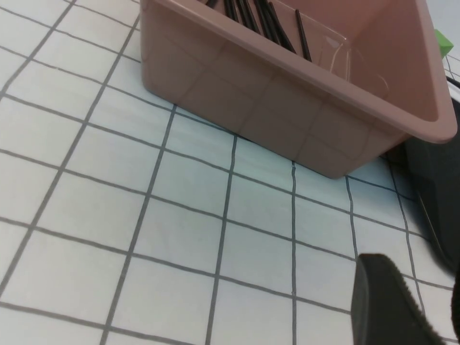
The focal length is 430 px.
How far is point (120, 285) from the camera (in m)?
0.224
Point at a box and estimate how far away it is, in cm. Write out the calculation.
Location: (282, 110)
Edge pixels: (147, 89), (448, 89)
Span in pixels = 448 − 147 = 301 px
Physical span ≈ 21.4 cm
Distance from the camera = focal length × physical span ÷ span in pixels = 430 × 21.4 ÷ 301 = 30.6 cm
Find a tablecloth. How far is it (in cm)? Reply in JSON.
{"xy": [91, 168], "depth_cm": 26.0}
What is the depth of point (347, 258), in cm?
30.2
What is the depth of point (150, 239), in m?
0.247
